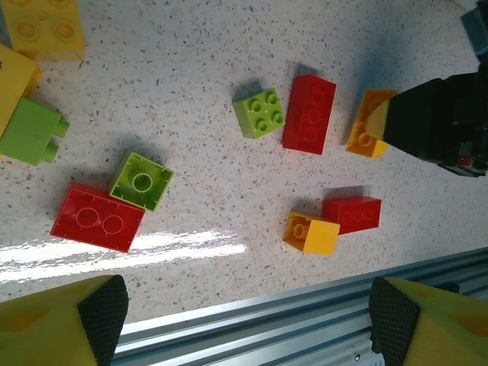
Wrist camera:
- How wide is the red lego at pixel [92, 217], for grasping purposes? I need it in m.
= 0.033
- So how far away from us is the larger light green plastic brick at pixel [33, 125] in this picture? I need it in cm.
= 15.5
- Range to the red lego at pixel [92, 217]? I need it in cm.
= 18.7
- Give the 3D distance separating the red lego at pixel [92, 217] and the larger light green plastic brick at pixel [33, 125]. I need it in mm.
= 63
